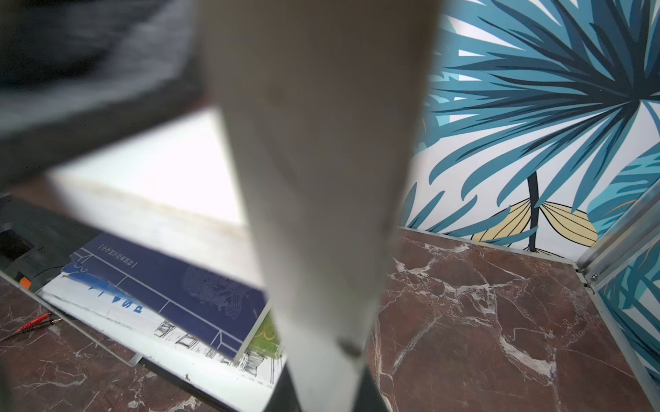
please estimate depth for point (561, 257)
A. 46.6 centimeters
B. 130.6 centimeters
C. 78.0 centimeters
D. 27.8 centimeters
A.
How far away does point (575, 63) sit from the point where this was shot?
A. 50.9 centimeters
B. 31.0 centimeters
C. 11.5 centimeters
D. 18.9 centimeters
B.
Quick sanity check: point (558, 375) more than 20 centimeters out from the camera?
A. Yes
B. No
A.
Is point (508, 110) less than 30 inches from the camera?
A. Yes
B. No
A.
